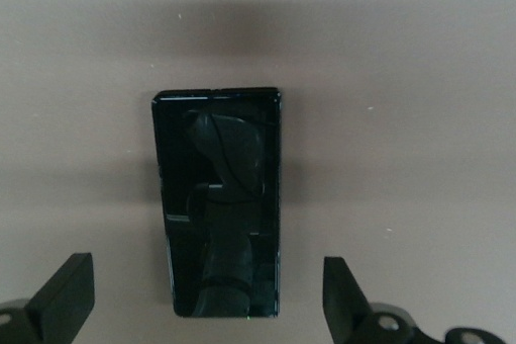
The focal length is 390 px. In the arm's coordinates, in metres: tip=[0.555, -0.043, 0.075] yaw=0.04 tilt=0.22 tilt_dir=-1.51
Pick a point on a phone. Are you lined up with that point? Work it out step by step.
Phone: at (217, 203)
Going straight down, the gripper lands at: (217, 184)
Error right in the picture ≈ -0.001 m
Error up in the picture ≈ -0.013 m
Picture right, in the arm's axes = (cos(yaw), sin(yaw)) = (cos(0.04), sin(0.04)) = (0.999, 0.040)
Picture up, in the arm's axes = (-sin(yaw), cos(yaw)) = (-0.040, 0.999)
Move = error right × picture right + error up × picture up = -0.001 × (0.999, 0.040) + (-0.013) × (-0.040, 0.999) = (0.000, -0.013) m
Target = tip + move = (0.555, -0.043) + (0.000, -0.013) = (0.555, -0.056) m
Length of the move = √(0.000² + (-0.013)²) = 0.013 m
Lined up (within 0.02 m)? 0.013 < 0.02, so yes
